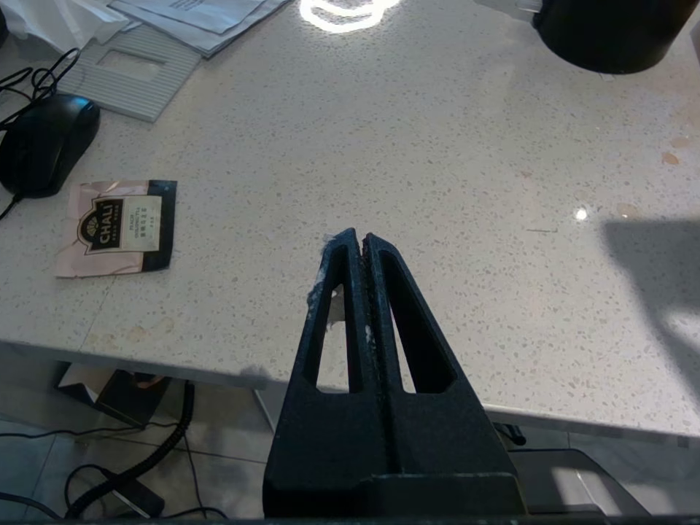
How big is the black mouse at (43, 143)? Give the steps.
True span: about 10.5 cm
Edge pixels: (11, 191), (75, 96)
Span in the image = sqrt((75 - 11)^2 + (191 - 96)^2) = 115 px
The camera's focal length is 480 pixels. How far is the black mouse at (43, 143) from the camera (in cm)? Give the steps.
Distance = focal length * true span / span in the image = 480 * 10.5 / 115 = 43.8 cm
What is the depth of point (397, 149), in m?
0.433
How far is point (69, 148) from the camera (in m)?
0.411
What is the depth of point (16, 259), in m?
0.380
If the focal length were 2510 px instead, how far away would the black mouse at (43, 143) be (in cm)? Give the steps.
Distance = focal length * true span / span in the image = 2510 * 10.5 / 115 = 229.2 cm
